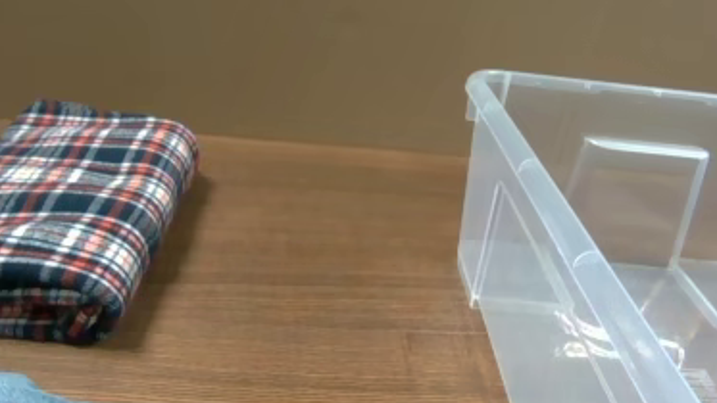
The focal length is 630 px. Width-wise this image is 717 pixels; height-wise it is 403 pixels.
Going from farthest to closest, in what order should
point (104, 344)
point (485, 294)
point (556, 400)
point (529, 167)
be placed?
point (485, 294), point (104, 344), point (529, 167), point (556, 400)

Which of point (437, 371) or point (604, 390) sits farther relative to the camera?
point (437, 371)

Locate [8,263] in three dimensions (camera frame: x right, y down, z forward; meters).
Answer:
(-0.182, 0.032, 0.315)

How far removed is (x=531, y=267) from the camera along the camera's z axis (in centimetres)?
30.1

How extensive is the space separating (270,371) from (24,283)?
0.455ft

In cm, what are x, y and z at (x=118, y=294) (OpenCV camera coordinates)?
(-13.0, 5.0, 33.1)

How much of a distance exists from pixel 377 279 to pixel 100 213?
0.185m

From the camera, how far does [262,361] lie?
0.349m

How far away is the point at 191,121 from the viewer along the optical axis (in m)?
0.612

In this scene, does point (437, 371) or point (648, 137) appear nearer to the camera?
point (437, 371)

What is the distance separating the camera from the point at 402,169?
594 mm

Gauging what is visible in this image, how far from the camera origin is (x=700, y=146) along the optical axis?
446mm

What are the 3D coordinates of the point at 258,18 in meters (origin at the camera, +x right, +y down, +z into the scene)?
(-0.091, -0.166, 0.566)

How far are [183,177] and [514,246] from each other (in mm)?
252

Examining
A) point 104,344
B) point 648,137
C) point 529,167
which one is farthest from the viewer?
point 648,137

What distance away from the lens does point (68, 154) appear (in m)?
0.426

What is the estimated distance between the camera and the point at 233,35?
0.573 metres

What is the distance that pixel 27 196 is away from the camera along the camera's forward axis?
1.218 feet

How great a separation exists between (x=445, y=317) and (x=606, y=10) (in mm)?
349

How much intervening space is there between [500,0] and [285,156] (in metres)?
0.241

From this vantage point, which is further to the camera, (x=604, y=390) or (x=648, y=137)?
(x=648, y=137)

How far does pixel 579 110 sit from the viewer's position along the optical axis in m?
0.430

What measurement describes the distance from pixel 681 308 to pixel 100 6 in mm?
533
